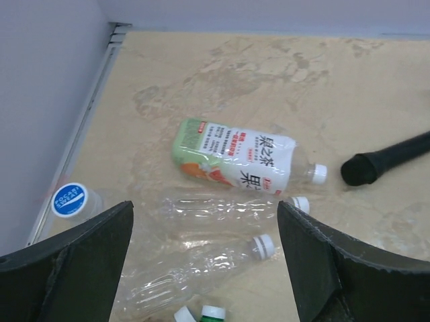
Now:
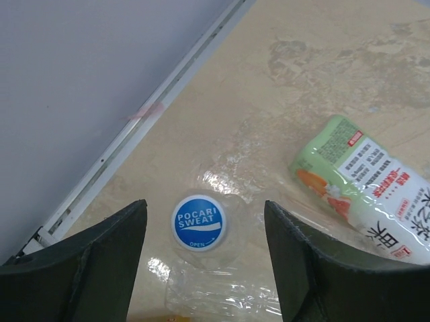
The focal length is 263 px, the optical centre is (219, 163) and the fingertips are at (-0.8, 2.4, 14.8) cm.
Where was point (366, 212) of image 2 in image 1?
[231, 169]
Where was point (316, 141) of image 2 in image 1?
[177, 140]
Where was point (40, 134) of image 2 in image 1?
out of view
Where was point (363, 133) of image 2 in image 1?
[207, 121]
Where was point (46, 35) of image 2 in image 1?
out of view
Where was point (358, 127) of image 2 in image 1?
[202, 119]
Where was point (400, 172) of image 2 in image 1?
[239, 133]
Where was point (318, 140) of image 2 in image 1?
[178, 139]
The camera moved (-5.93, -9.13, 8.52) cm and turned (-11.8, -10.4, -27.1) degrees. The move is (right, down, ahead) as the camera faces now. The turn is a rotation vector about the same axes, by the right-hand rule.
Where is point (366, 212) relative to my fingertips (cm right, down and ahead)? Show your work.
Same point in image 1: (231, 169)
Lens distortion: small
Without the rotation = (231, 169) rotated by (11.8, 10.4, 27.1) degrees = (287, 132)
Parallax in y = 132 - 212 = -80 px
Pixels from centre = 132 - 163 = -31 px
Depth = (focal length * move down - pixels from centre * move ahead) / parallax = (263 * (-9.13) - (-31) * 8.52) / (-80) = (-2401.19 - (-264.12)) / (-80) = -2137.07 / (-80) = 26.7 cm
Right of the camera: about 15.1 cm
Down from the camera: about 5.2 cm
Offset = (right, down, depth) - fingertips = (15.1, 5.2, 26.7) - (-0.8, 2.4, 14.8) = (15.9, 2.8, 11.9) cm
If I closed now, would that point be between the fingertips? no
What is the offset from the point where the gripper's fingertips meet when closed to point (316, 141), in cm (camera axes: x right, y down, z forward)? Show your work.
Same point in image 1: (177, 140)
Lens distortion: small
Without the rotation = (177, 140) rotated by (11.8, 10.4, 27.1) degrees = (251, 80)
Parallax in x = 251 - 316 = -65 px
Pixels from centre = 251 - 219 = 32 px
Depth = (focal length * move right - pixels from centre * move ahead) / parallax = (263 * (-5.93) - 32 * 8.52) / (-65) = (-1559.59 - 272.64) / (-65) = -1832.23 / (-65) = 28.2 cm
Right of the camera = (x - centre x) * depth / focal length = (316 - 219) * 28.2 / 263 = 10.4 cm
Down from the camera = (y - centre y) * depth / focal length = (141 - 163) * 28.2 / 263 = -2.4 cm
Offset = (right, down, depth) - fingertips = (10.4, -2.4, 28.2) - (-0.8, 2.4, 14.8) = (11.2, -4.8, 13.4) cm
If I closed now, would that point be between the fingertips? no
